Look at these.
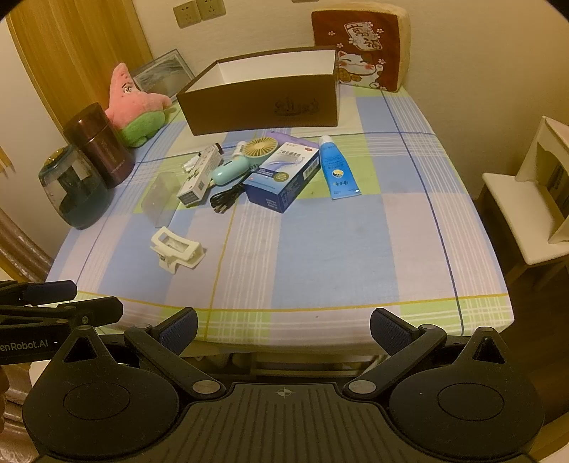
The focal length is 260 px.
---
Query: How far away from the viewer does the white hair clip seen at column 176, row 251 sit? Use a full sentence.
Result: Relative to the camera, the white hair clip seen at column 176, row 251 sits at a depth of 13.4 inches.
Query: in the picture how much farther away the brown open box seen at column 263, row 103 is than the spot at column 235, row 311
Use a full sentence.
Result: The brown open box seen at column 263, row 103 sits deeper in the scene than the spot at column 235, row 311, by 6.9 inches.
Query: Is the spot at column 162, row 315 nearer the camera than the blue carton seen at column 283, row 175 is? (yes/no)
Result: Yes
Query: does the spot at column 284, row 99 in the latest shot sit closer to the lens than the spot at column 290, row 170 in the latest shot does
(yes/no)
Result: No
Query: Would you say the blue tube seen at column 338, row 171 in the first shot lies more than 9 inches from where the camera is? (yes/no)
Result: Yes
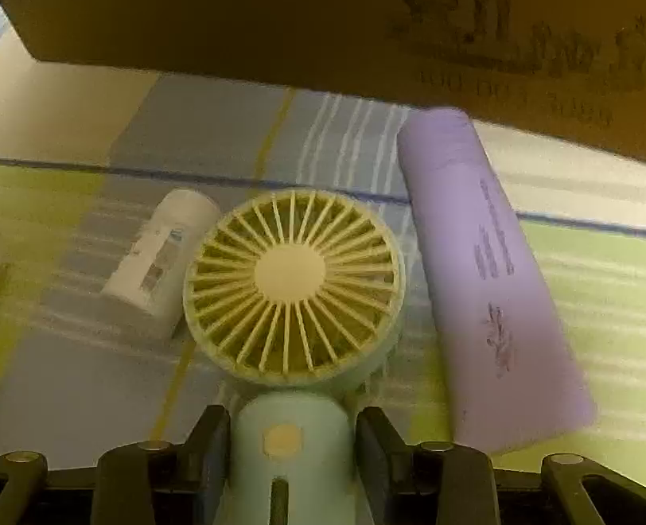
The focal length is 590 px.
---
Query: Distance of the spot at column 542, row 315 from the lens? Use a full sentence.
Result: The spot at column 542, row 315 has a depth from the camera of 6.7 inches.
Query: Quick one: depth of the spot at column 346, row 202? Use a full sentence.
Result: The spot at column 346, row 202 sits 6.0 inches from the camera.
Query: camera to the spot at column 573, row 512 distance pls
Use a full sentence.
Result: From the look of it, the spot at column 573, row 512 is 2.8 inches from the camera.
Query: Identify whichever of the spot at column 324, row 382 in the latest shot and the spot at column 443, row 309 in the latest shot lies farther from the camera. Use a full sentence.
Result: Of the spot at column 324, row 382 in the latest shot and the spot at column 443, row 309 in the latest shot, the one sitting further away is the spot at column 443, row 309 in the latest shot.
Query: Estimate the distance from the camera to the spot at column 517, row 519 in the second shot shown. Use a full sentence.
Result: The range from the camera to the spot at column 517, row 519 in the second shot shown is 3.4 inches.
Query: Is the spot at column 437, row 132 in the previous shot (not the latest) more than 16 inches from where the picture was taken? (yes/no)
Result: Yes
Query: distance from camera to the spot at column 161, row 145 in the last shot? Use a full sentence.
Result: The estimated depth of the spot at column 161, row 145 in the last shot from the camera is 9.7 inches.
